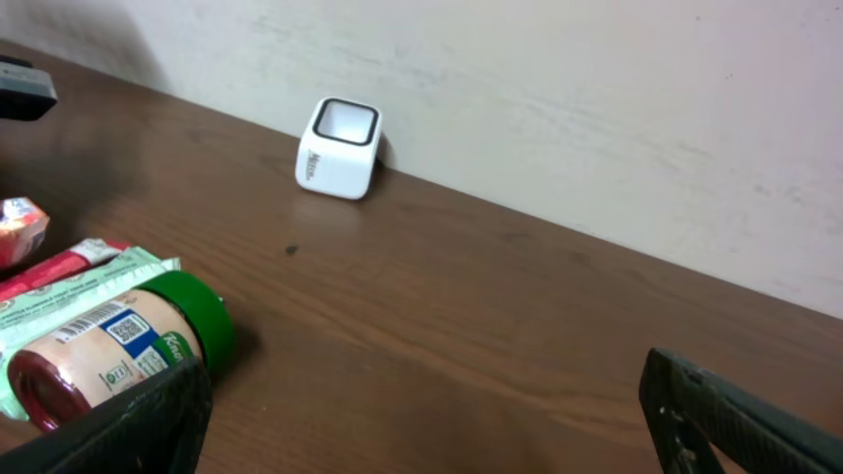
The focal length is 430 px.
### Compute the lateral displacement of the jar from the center of the fingertips. [millimeters]
Left: 133 mm.

### Robot self-check: advance 58 mm in gripper direction; still short of the jar? Reply YES or NO.
YES.

